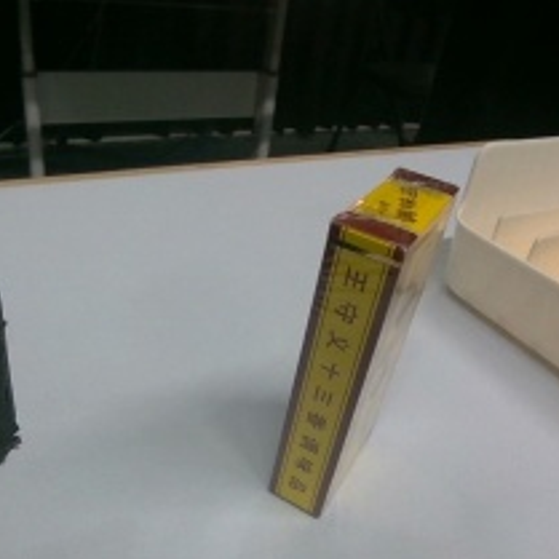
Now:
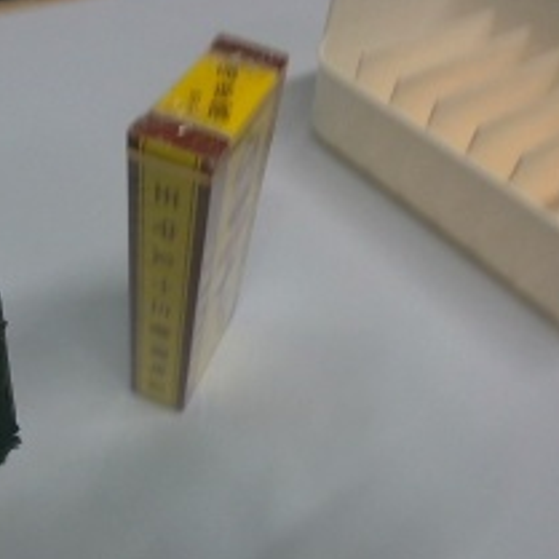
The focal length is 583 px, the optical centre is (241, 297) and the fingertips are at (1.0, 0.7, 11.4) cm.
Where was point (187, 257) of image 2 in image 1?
[362, 342]
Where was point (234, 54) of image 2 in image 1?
[413, 182]
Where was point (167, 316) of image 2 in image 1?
[327, 405]
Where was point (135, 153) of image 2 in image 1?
[333, 241]
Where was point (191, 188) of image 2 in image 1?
[380, 274]
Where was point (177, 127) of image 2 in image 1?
[373, 221]
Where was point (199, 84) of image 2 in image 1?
[386, 198]
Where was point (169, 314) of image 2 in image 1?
[331, 402]
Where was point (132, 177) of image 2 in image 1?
[325, 263]
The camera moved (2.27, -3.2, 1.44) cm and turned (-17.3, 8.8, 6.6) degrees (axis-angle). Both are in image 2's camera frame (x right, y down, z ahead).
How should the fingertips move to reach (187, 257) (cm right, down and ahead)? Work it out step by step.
Match in image 1: (362, 342)
Lens distortion: small
Without the rotation = (362, 342) rotated by (17.3, -8.8, -6.6) degrees = (266, 155)
Shift in y = 155 − 257 = -102 px
Pixels from centre = 155 − 297 = -142 px
Depth = (focal length × move down − pixels from centre × move ahead) ÷ shift = (583 × (-3.2) − (-142) × 1.44) ÷ (-102) = (-1865.6 − (-204.48)) ÷ (-102) = -1661.12 ÷ (-102) = 16.3 cm
Right of the camera = (x − centre x) × depth ÷ focal length = (187 − 241) × 16.3 ÷ 583 = -1.5 cm
Down from the camera = (y − centre y) × depth ÷ focal length = (257 − 297) × 16.3 ÷ 583 = -1.1 cm
Offset = (right, down, depth) − fingertips = (-1.5, -1.1, 16.3) − (1.0, 0.7, 11.4) = (-2.5, -1.8, 4.9) cm
Between the fingers? no
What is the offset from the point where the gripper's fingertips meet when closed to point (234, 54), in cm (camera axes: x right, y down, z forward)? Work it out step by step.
Match in image 1: (413, 182)
Lens distortion: small
Without the rotation = (413, 182) rotated by (17.3, -8.8, -6.6) degrees = (307, -28)
Shift in y = -28 − 54 = -82 px
Pixels from centre = -28 − 297 = -325 px
Depth = (focal length × move down − pixels from centre × move ahead) ÷ shift = (583 × (-3.2) − (-325) × 1.44) ÷ (-82) = (-1865.6 − (-468)) ÷ (-82) = -1397.6 ÷ (-82) = 17.0 cm
Right of the camera = (x − centre x) × depth ÷ focal length = (234 − 241) × 17.0 ÷ 583 = -0.2 cm
Down from the camera = (y − centre y) × depth ÷ focal length = (54 − 297) × 17.0 ÷ 583 = -7.1 cm
Offset = (right, down, depth) − fingertips = (-0.2, -7.1, 17.0) − (1.0, 0.7, 11.4) = (-1.2, -7.8, 5.6) cm
Between the fingers? no
